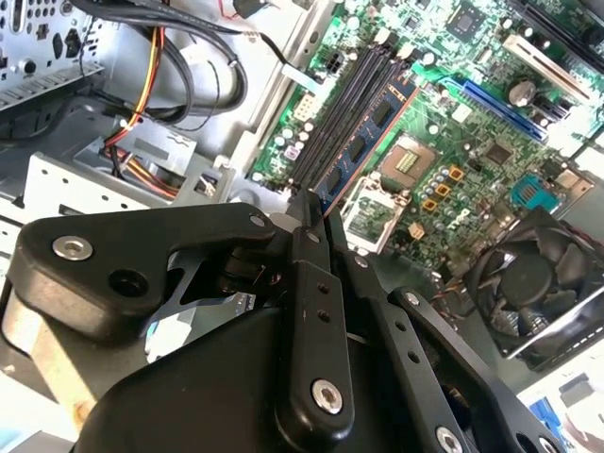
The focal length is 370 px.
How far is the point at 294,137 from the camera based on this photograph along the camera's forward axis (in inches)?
12.64

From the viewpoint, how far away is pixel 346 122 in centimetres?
31.2

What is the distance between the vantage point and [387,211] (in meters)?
0.365

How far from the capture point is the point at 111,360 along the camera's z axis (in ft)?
0.211

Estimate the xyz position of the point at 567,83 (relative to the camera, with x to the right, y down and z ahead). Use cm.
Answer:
(20.6, -11.0, 28.5)

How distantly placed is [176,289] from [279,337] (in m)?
0.030

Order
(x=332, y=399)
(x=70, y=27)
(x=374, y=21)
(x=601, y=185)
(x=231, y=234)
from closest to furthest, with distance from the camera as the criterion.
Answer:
(x=332, y=399) < (x=231, y=234) < (x=70, y=27) < (x=374, y=21) < (x=601, y=185)

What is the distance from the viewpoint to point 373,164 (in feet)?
1.106

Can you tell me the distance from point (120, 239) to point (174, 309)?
27mm

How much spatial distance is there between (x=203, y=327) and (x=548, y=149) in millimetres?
339

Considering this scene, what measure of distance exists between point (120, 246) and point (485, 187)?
348 mm

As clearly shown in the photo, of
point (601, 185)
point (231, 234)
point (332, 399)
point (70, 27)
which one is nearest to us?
point (332, 399)

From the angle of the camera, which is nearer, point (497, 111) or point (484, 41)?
point (484, 41)

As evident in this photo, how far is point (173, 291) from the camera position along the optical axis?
0.300 feet

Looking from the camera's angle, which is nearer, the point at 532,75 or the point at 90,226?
the point at 90,226

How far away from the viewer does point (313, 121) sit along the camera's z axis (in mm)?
313

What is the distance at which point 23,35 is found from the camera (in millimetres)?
203

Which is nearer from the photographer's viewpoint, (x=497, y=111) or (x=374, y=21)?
(x=374, y=21)

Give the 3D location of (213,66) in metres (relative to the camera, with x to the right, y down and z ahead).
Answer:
(-0.068, -0.125, 0.290)

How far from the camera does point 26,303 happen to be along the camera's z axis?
6.5 cm

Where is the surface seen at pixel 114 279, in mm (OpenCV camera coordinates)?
(-35, 10, 69)

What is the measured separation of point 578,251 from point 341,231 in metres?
0.211

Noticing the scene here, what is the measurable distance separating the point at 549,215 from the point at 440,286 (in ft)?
0.442
